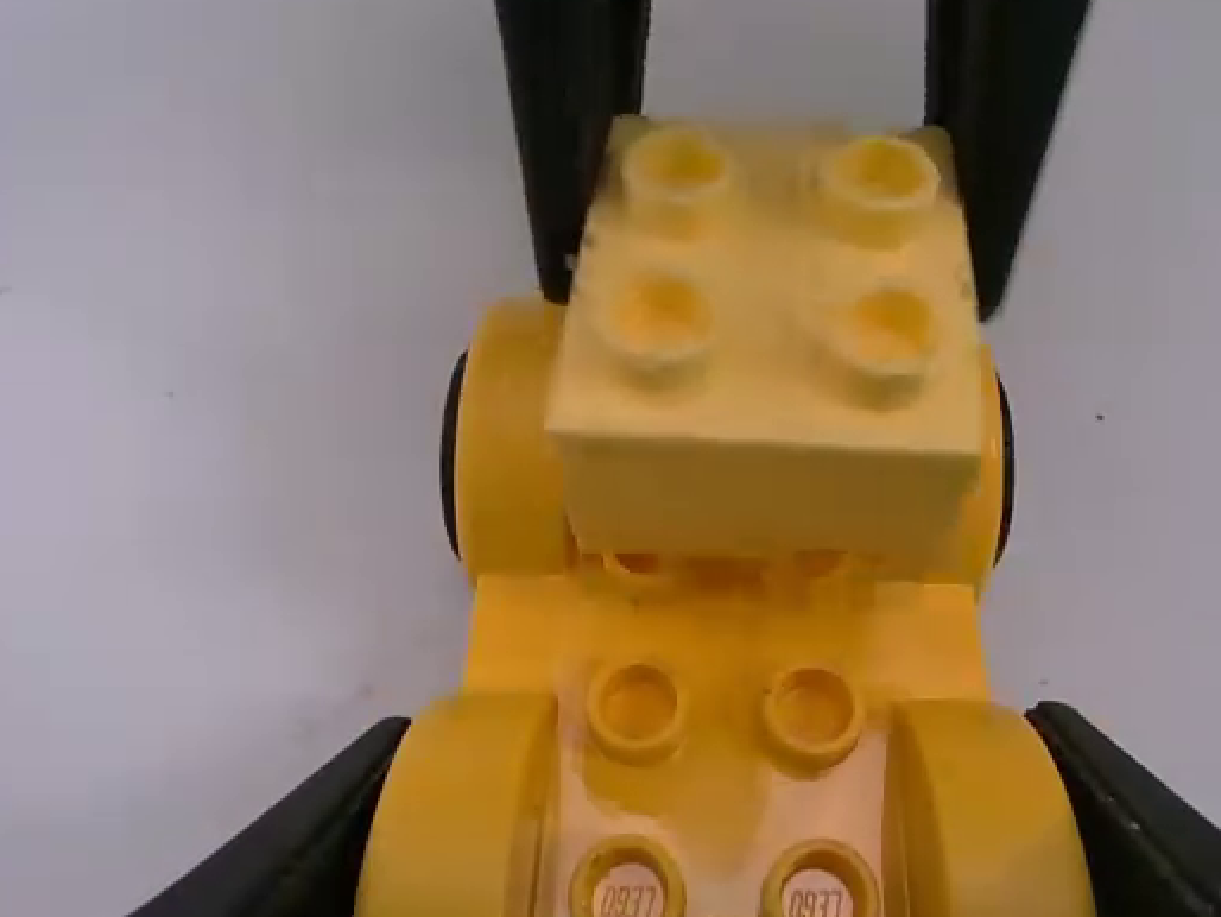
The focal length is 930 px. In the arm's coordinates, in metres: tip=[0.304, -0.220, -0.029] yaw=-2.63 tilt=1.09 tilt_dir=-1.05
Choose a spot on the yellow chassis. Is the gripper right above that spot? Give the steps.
Yellow chassis: pixel (720, 642)
Going straight down, the gripper lands at: (721, 766)
Offset right in the image ≈ 0.000 m
Offset up in the image ≈ 0.009 m
Image right, in the arm's axes = (cos(yaw), sin(yaw)) = (cos(-2.63), sin(-2.63)) = (-0.872, -0.490)
Image up, in the arm's axes = (-sin(yaw), cos(yaw)) = (0.490, -0.872)
Move = offset right · image right + offset up · image up = 0.000 · (-0.872, -0.490) + 0.009 · (0.490, -0.872) = (0.004, -0.008) m
Target = tip + move = (0.304, -0.220) + (0.004, -0.008) = (0.308, -0.228) m
Distance to move = √(0.004² + (-0.008)²) = 0.009 m
Lined up (within 0.02 m)? 0.009 < 0.02, so yes
